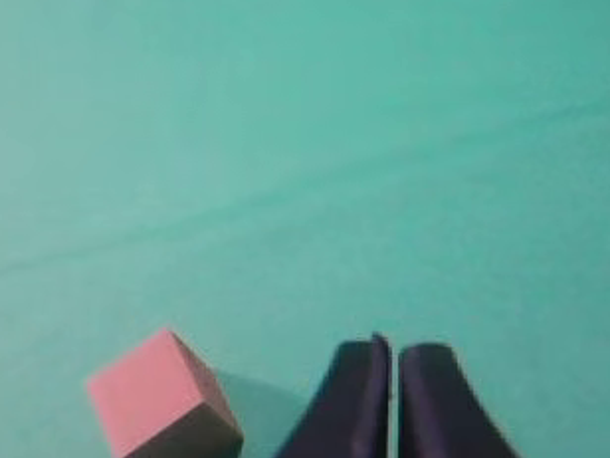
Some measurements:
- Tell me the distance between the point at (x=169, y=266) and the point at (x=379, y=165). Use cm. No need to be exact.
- 9 cm
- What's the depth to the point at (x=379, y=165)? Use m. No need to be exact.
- 0.36 m
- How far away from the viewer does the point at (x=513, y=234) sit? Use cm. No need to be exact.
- 32 cm
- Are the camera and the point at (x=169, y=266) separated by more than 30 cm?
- Yes
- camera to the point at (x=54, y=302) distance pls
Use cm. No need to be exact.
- 38 cm
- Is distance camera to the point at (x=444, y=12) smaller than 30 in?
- Yes
